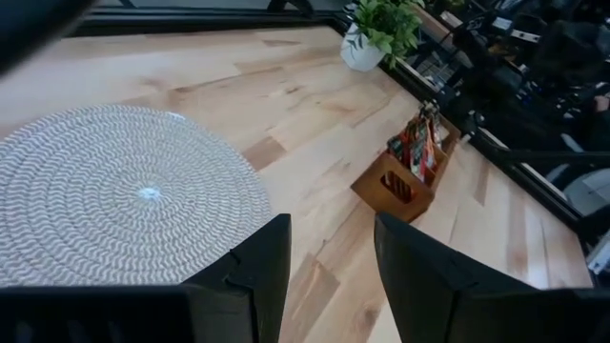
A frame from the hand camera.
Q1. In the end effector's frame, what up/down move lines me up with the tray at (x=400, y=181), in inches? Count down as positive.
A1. 2.7

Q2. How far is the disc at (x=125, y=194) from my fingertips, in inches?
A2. 7.1

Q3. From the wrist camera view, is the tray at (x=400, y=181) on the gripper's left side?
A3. no

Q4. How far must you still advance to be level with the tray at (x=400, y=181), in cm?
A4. 22.1

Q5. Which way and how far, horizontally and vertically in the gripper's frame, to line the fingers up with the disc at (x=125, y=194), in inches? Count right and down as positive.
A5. (-5.6, 1.3)

